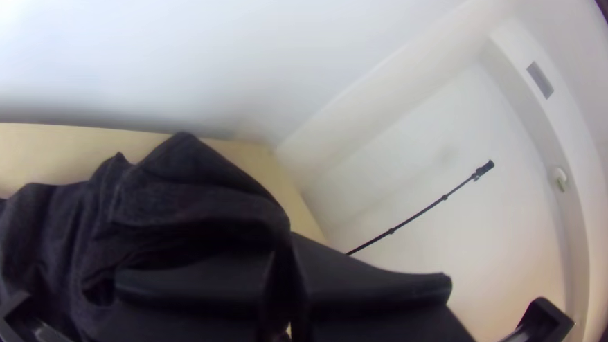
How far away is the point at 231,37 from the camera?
1.192 feet

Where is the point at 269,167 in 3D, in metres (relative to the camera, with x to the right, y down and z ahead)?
(-0.076, -0.009, 0.530)

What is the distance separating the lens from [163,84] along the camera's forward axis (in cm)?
35.4

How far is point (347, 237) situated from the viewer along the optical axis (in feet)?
5.702

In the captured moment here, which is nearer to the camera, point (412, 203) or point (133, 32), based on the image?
point (133, 32)

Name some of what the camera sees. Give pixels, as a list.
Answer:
- t-shirt (181, 192)

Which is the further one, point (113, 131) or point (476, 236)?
point (476, 236)

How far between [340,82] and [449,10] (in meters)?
0.551

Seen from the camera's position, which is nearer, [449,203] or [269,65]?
[269,65]

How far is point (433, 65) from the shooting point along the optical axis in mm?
1030

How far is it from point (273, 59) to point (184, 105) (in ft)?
0.704

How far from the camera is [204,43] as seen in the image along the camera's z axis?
13.38 inches

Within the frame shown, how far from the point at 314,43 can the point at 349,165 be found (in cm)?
126.8

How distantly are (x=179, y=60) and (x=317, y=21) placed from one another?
0.293 meters

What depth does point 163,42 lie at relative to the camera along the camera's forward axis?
284 millimetres

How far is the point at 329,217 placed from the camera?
178.5 centimetres

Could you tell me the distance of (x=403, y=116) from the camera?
1536 millimetres

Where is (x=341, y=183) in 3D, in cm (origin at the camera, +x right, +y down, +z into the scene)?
(27.2, 8.8, 173.9)
